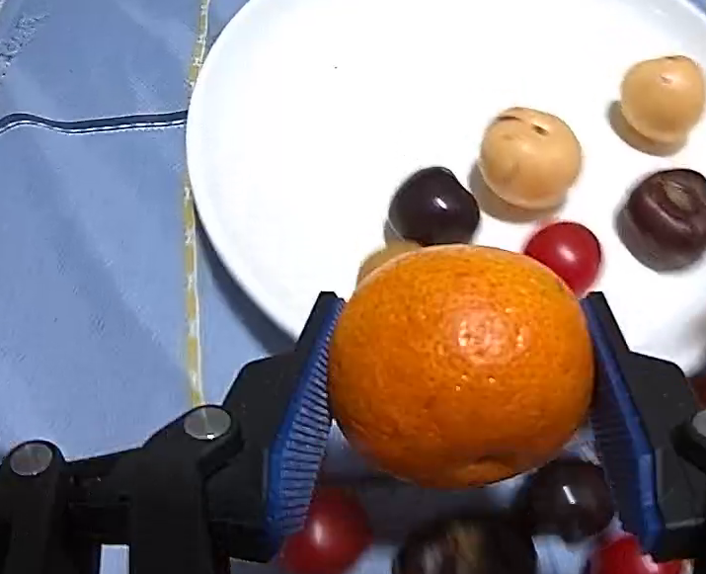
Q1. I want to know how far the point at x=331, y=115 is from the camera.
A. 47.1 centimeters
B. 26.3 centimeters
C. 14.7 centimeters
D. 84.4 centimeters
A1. B

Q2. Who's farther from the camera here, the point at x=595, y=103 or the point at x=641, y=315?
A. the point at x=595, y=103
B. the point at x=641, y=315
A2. A

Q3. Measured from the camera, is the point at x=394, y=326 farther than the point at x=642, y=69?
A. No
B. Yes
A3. A

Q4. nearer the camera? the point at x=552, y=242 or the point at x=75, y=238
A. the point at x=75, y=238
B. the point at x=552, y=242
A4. B

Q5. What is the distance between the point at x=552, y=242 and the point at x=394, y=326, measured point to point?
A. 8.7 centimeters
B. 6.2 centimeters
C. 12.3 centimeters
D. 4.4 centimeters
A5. C

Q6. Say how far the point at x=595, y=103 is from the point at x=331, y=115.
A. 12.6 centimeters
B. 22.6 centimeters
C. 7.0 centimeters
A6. A

